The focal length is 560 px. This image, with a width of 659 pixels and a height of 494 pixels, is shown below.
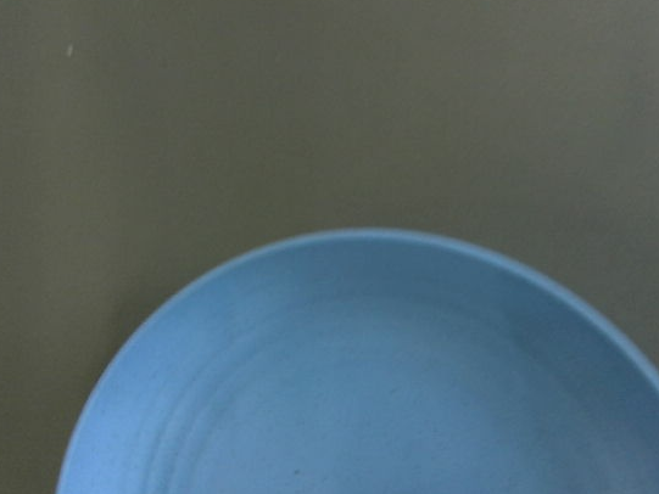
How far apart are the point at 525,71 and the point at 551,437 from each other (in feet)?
0.423

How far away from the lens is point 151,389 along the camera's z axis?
0.207 m

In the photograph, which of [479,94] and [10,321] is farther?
[10,321]

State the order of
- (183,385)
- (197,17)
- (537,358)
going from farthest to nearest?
(197,17) → (183,385) → (537,358)

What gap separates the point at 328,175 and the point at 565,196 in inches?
3.42

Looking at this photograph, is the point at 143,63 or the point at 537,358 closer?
the point at 537,358

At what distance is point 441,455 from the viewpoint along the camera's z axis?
0.196 m

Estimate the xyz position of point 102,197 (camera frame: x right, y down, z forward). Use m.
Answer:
(-0.094, -0.021, 0.240)

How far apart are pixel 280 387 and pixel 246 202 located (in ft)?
0.239

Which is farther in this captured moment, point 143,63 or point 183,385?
point 143,63

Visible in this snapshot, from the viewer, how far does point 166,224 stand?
233 mm

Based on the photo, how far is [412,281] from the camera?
19.4 centimetres

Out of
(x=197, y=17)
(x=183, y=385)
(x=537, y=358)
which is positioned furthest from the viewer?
(x=197, y=17)

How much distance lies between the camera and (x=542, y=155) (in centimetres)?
19.7

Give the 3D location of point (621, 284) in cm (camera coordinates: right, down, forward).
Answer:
(10.0, 1.3, 18.9)

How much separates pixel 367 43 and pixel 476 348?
0.398 ft

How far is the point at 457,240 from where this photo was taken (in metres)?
0.203

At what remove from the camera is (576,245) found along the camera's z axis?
0.633ft

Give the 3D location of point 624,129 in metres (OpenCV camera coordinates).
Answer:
(0.102, -0.041, 0.192)

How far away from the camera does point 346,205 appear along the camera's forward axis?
21.4 centimetres

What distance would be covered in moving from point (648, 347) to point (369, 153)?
0.390 feet

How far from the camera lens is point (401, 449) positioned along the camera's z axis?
199 millimetres

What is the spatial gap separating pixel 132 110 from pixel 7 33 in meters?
0.073
